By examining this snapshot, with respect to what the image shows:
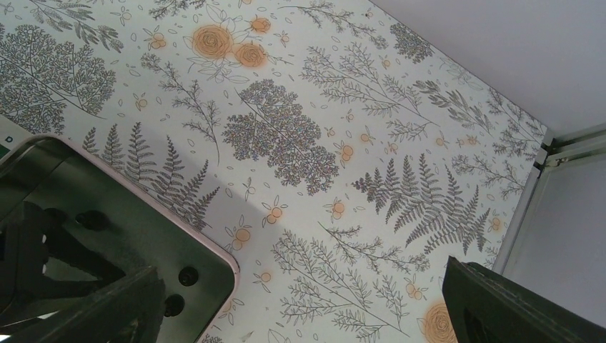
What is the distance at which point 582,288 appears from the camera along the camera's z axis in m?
0.272

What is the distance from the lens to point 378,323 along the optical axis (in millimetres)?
285

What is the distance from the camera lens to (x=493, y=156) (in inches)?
13.72

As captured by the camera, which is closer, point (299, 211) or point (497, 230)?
point (299, 211)

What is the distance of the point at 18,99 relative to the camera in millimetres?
266

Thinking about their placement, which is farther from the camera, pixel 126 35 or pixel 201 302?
pixel 126 35

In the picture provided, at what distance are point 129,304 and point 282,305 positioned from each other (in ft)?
0.695

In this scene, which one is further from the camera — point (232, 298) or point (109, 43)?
point (109, 43)

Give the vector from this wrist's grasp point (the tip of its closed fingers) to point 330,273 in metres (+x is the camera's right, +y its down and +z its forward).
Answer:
(0.023, 0.059, 0.191)

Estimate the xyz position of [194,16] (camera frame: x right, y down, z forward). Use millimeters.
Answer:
(-114, -163, 315)

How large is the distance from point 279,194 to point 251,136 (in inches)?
2.47

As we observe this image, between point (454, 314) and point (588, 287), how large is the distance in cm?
27.8

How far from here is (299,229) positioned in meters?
0.290

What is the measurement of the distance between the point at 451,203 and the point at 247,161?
0.218 m

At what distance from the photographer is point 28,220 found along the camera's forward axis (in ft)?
0.556

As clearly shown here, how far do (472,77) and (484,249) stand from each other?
0.201m

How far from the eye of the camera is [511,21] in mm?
298

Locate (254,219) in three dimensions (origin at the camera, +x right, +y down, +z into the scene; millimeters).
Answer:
(-46, 42, 284)

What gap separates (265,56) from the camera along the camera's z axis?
12.62 inches

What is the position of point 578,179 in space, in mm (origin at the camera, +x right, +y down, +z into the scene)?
(306, 6, 339)

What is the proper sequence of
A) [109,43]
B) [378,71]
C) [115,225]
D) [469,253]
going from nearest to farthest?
[115,225]
[109,43]
[469,253]
[378,71]

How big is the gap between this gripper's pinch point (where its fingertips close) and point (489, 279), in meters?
0.049

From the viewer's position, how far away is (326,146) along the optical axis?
0.312 m

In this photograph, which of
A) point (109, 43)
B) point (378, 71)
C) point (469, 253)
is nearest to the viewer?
point (109, 43)

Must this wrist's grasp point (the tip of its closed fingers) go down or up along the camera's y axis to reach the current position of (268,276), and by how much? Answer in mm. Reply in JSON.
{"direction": "down", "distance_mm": 58}

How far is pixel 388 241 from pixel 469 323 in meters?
0.222

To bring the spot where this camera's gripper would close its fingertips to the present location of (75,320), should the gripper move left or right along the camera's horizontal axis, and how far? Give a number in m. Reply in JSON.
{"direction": "left", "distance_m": 0.049}
